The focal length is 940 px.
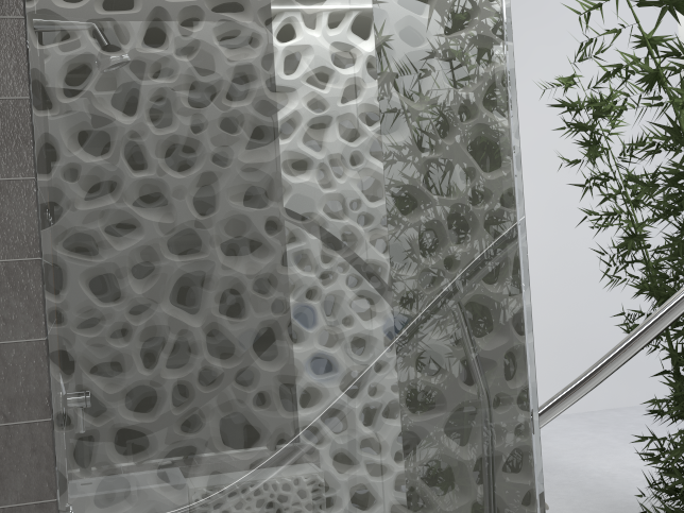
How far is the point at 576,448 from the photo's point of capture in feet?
25.8

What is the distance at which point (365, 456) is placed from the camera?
1.71 metres

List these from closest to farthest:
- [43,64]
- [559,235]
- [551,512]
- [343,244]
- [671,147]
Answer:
[43,64] → [343,244] → [671,147] → [551,512] → [559,235]

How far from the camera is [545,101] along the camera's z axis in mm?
9521

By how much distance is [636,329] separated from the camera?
2.80 m

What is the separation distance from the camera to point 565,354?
9.52 meters

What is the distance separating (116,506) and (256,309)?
405 mm

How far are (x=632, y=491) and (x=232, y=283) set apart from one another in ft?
17.9

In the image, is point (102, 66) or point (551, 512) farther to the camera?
point (551, 512)

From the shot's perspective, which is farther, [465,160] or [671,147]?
[671,147]

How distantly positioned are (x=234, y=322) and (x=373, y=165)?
38 centimetres

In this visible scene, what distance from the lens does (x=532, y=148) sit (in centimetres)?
947

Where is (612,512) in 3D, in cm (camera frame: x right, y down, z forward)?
(171, 162, 595)

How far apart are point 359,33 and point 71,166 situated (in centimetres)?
57

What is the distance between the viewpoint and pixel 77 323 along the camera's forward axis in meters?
1.58

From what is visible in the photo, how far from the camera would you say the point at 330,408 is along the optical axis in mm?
1690

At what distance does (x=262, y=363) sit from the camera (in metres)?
1.66

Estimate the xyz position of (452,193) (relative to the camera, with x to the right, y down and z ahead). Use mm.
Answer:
(208, -117, 1763)

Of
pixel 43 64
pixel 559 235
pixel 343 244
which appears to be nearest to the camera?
pixel 43 64

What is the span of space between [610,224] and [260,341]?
4463 millimetres

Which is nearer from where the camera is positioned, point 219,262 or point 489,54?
point 219,262

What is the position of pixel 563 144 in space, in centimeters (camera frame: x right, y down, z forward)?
(225, -113, 956)

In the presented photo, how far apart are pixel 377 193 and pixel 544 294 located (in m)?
8.01
